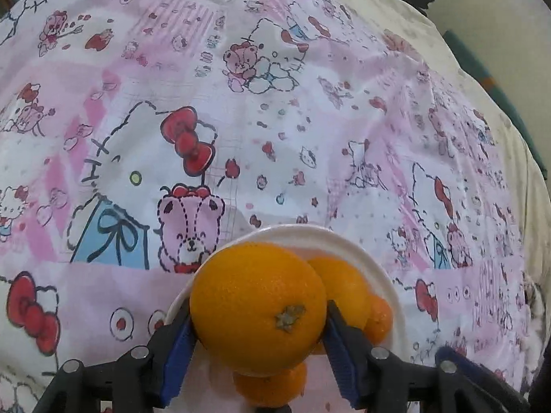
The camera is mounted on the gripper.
Operator: Is the cloth seen at (119, 131) sitting left or right of the big orange seen at (258, 300) in the photo?
(A) left (B) right
Robot: A
Operator: The big orange seen at (258, 300) doesn't move, so does the cloth seen at (119, 131) have to travel farther from the camera or closer to the camera to get to it?
(A) closer (B) farther
Robot: A
Operator: The cloth seen at (119, 131) remains still. In the picture, must the big orange seen at (258, 300) travel down or up to get to it?
(A) up (B) down
Robot: A
Operator: is the big orange seen at (258, 300) less than 3 centimeters across
(A) Yes (B) No
Robot: B
